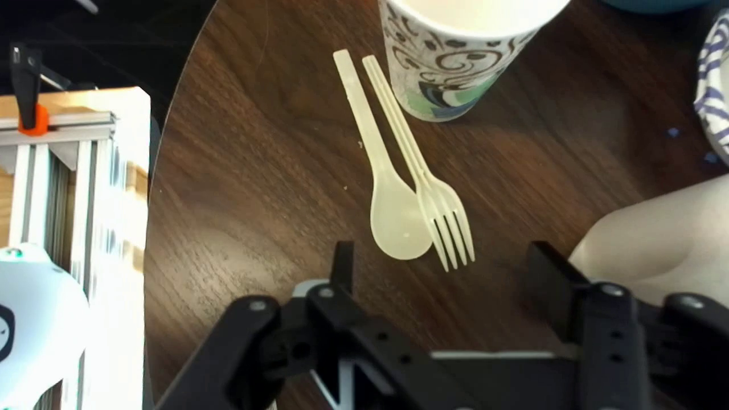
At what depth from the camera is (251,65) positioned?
27.7 centimetres

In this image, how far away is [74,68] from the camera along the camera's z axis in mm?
1268

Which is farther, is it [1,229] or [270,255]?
[1,229]

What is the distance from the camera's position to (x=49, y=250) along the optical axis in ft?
1.534

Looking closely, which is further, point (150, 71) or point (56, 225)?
point (150, 71)

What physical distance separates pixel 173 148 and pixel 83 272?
296mm

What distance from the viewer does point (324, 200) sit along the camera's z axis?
26.1cm

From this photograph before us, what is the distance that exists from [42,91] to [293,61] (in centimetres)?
44.6

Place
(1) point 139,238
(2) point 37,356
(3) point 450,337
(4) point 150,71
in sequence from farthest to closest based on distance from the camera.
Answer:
(4) point 150,71
(1) point 139,238
(2) point 37,356
(3) point 450,337

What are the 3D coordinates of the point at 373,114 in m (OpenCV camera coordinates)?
(0.004, -0.061, 0.270)

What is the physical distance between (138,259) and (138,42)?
103.3cm

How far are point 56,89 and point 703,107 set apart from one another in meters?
0.683

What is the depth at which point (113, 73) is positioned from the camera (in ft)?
4.145

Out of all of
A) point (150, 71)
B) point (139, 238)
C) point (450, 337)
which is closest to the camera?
point (450, 337)

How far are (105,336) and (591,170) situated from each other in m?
0.513

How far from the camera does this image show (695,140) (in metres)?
0.265

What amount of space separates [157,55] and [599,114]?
1.337m

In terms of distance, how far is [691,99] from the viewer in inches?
10.59

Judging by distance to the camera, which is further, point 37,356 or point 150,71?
point 150,71

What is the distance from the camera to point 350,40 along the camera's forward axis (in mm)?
280

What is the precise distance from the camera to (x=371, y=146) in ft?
0.874

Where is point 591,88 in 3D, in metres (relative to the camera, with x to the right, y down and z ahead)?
(0.145, -0.078, 0.271)

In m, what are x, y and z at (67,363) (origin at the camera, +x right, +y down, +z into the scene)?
(-0.316, 0.164, 0.441)
